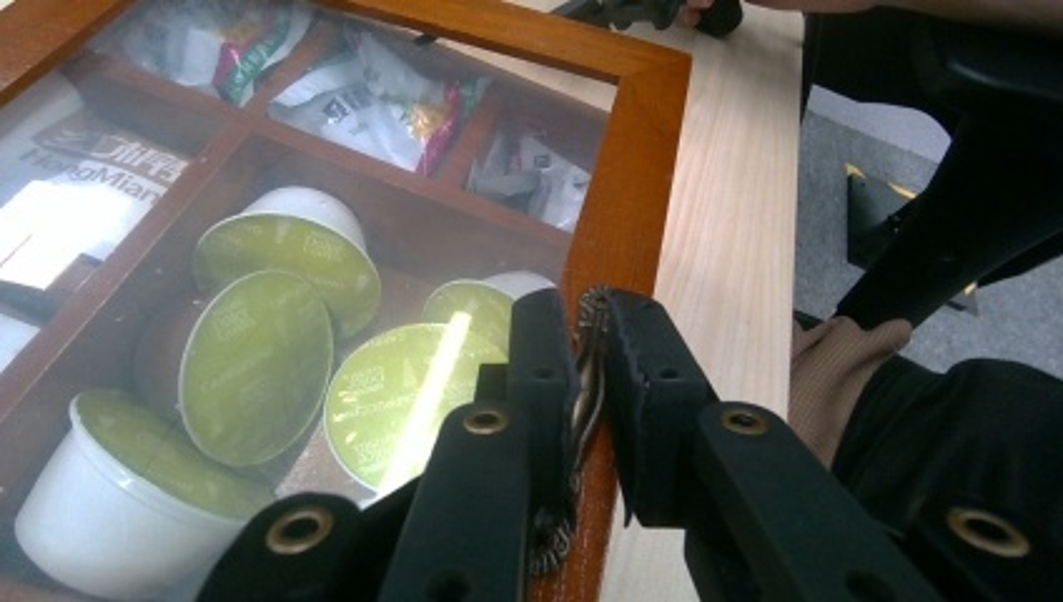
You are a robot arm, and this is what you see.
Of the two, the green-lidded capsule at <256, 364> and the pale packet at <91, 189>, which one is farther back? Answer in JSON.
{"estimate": "pale packet"}
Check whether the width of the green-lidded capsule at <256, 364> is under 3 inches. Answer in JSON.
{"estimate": true}
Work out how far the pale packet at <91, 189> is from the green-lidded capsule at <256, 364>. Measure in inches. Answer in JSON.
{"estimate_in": 3.1}
